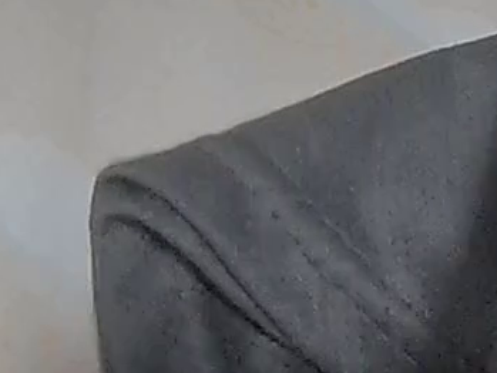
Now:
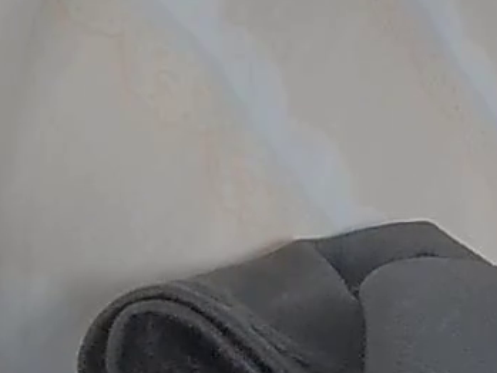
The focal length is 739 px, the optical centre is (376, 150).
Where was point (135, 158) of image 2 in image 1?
out of view
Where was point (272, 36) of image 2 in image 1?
out of view
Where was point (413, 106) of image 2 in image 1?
out of view
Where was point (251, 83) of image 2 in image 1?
out of view
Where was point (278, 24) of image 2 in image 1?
out of view
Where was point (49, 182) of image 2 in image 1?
out of view
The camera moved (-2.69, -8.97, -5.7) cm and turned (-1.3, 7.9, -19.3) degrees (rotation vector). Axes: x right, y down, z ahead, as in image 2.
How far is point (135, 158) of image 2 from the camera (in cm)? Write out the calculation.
Match in image 1: out of view, so can't triangulate
Depth by eye ≈ 14.9 cm
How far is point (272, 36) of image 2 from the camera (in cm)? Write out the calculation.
Match in image 1: out of view, so can't triangulate
Depth by eye ≈ 17.9 cm
